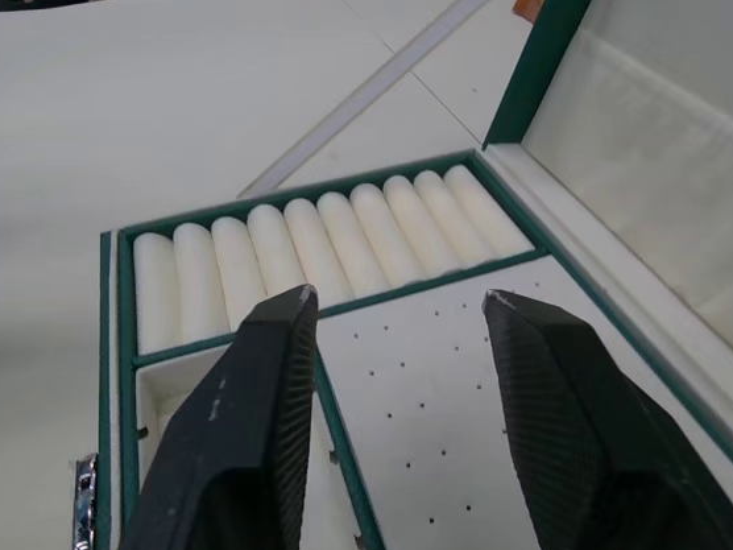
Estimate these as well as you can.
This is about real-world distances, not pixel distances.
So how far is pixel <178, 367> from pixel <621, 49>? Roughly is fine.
192 mm
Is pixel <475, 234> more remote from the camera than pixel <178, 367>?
yes
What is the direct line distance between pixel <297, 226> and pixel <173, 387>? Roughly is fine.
76 mm
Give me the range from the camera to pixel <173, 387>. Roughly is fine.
161 mm
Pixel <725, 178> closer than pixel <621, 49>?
yes
